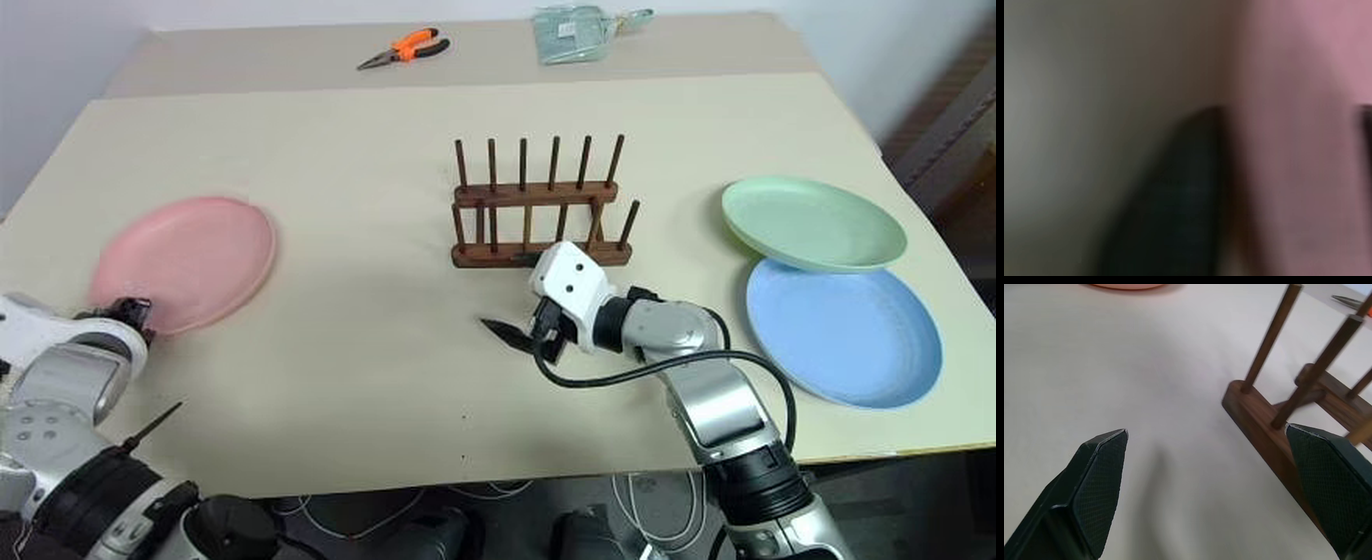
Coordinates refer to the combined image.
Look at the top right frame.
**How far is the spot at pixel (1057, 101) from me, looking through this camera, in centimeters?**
10.1 cm

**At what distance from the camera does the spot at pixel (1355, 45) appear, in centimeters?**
13.1 cm

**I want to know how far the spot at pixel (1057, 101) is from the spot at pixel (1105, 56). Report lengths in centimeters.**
1.4 cm

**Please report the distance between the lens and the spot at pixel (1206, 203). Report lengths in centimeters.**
8.1 cm

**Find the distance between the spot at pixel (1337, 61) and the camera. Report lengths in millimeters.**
124 mm

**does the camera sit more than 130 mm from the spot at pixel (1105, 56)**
no

